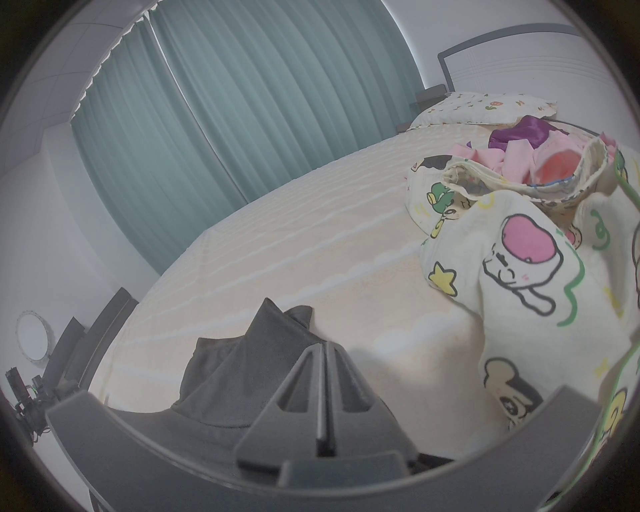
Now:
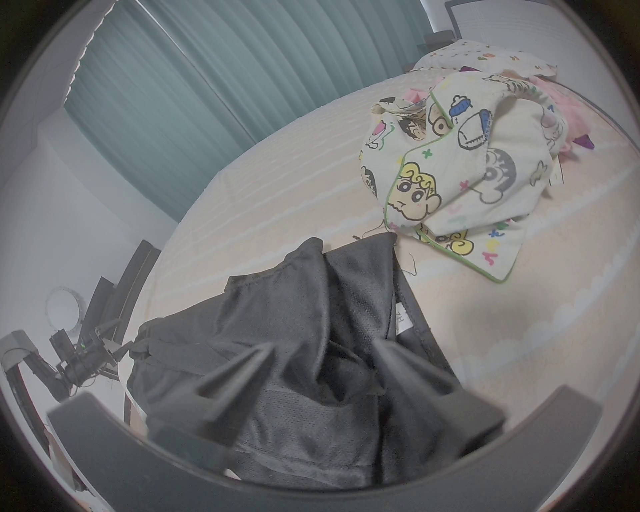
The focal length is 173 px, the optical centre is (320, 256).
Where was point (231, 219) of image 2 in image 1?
[191, 326]
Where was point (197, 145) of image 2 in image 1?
[187, 198]
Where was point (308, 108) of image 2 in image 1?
[303, 169]
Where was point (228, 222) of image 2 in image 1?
[187, 330]
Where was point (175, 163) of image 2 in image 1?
[164, 213]
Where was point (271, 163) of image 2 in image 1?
[256, 238]
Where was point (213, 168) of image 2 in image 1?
[201, 223]
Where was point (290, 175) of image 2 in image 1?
[281, 270]
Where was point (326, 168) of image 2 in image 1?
[345, 274]
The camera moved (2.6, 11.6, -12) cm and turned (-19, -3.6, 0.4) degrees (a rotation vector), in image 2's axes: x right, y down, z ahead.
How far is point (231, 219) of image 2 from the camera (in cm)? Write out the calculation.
In image 1: (191, 326)
Lens distortion: too large to triangulate
Estimated depth ≈ 37.1 cm
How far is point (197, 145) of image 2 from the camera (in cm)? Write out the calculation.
In image 1: (187, 198)
Lens distortion: too large to triangulate
Estimated depth ≈ 120.0 cm
